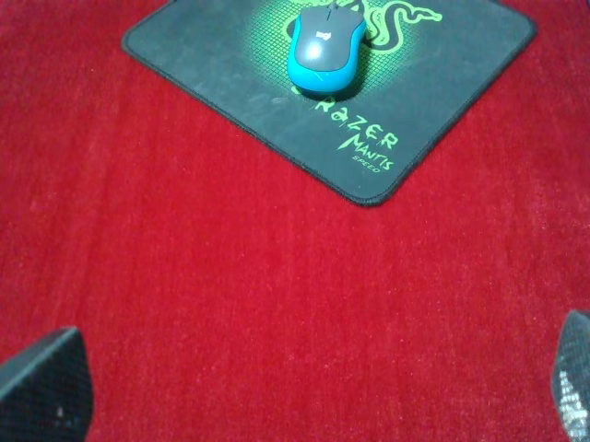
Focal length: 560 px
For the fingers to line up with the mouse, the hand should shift 0.017 m to the right.
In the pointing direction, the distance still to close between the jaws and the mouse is 0.341 m.
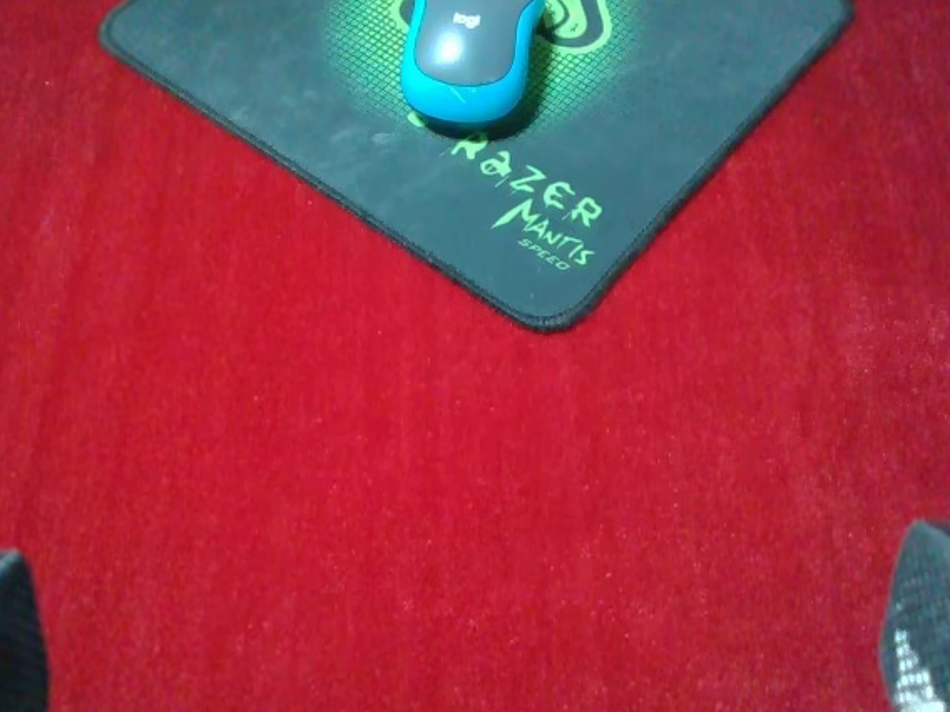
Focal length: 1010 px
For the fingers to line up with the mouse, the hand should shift 0.017 m to the right.
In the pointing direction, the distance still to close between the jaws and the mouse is 0.340 m.
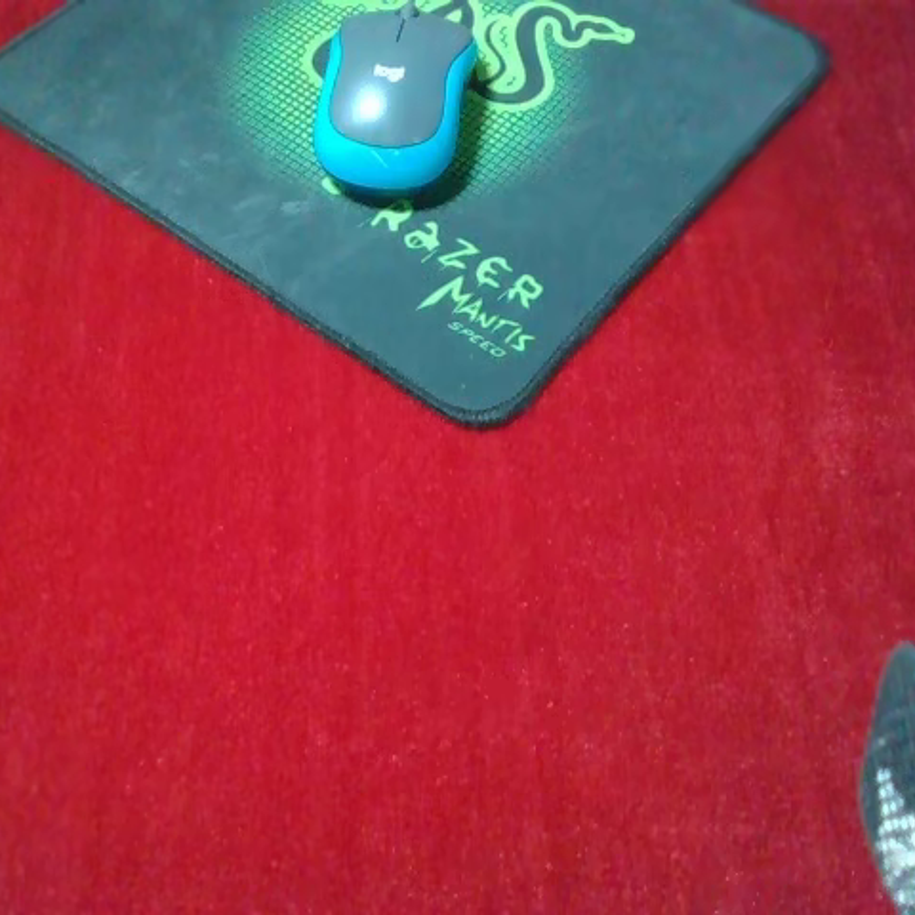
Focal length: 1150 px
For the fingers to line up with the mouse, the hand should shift 0.017 m to the right.
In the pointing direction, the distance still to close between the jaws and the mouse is 0.340 m.
